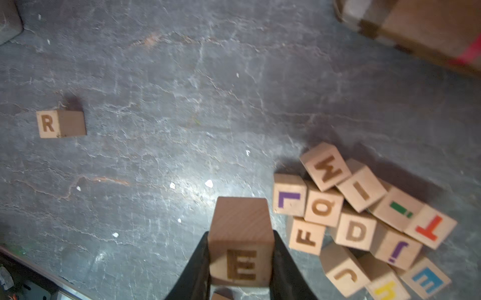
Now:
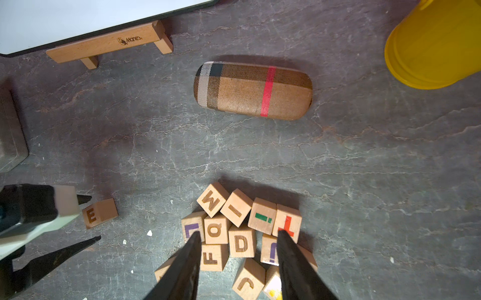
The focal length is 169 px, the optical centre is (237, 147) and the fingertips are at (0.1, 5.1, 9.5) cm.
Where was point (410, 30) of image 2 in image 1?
out of view
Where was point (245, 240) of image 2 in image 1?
[364, 230]
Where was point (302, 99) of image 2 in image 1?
out of view
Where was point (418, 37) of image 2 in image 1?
out of view
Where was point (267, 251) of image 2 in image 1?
[389, 248]
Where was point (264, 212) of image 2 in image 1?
[405, 202]
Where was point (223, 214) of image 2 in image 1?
[340, 190]
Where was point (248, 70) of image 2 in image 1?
out of view
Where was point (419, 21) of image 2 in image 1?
out of view
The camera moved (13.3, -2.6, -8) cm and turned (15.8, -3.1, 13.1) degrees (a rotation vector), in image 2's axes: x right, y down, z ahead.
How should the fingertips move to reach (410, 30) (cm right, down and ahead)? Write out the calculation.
Same point in image 1: out of view, so can't triangulate
Estimated depth ≈ 17.7 cm
Right of the camera ≈ 18.3 cm
Down from the camera ≈ -11.5 cm
From the fingertips = (right, down, depth) - fingertips = (18.3, -11.5, 17.7) - (0.1, 5.1, 9.5) = (18.2, -16.6, 8.2) cm
Would closing now pinch that exact spot? no
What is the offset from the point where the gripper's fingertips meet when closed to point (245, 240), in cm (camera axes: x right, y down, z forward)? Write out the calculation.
Same point in image 1: (364, 230)
Lens distortion: small
Corrected for the turn = (364, 230) rotated by (-15.8, 3.1, -13.1) degrees = (429, 262)
Shift in x = 429 - 245 = 184 px
Pixels from centre = 429 - 237 = 192 px
Depth = (focal length × move right - pixels from centre × move ahead) / shift = (169 × 13.3 - 192 × (-8)) / 184 = (2247.7 - (-1536)) / 184 = 3783.7 / 184 = 20.6 cm
Right of the camera ≈ 1.0 cm
Down from the camera ≈ 10.7 cm
From the fingertips = (right, down, depth) - fingertips = (1.0, 10.7, 20.6) - (0.1, 5.1, 9.5) = (0.9, 5.6, 11.1) cm
Would closing now pinch that exact spot? no
